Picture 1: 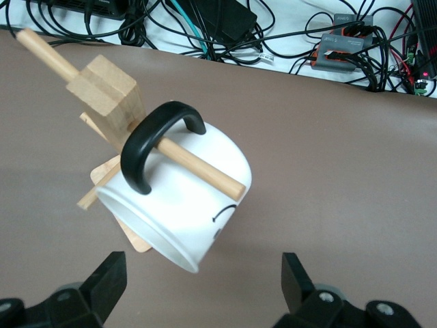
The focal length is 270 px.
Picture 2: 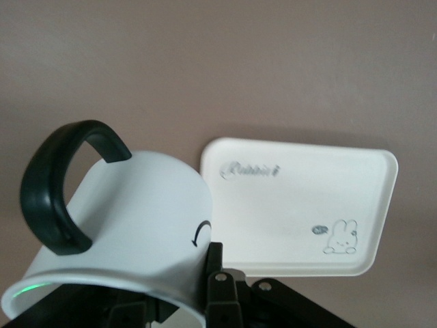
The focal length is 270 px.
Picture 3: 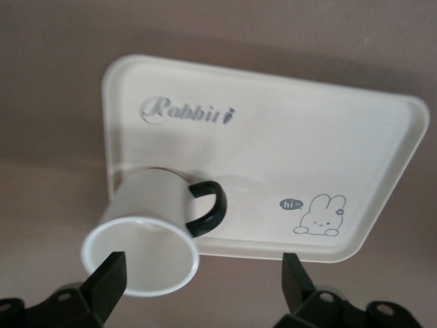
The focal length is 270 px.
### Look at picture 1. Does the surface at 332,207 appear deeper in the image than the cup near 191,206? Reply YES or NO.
YES

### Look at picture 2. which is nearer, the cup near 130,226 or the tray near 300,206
The cup

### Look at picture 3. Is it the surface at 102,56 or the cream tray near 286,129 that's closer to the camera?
The surface at 102,56

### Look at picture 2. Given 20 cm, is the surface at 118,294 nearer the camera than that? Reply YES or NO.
YES

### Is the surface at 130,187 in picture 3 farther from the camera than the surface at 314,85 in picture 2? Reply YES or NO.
NO

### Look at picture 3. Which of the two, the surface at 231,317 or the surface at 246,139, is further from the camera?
The surface at 231,317

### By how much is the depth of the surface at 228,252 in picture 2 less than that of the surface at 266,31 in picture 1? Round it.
15 cm

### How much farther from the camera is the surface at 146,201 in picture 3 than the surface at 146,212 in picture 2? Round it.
9 cm

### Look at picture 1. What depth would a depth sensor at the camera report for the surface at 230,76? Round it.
53 cm

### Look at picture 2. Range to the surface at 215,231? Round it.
41 cm

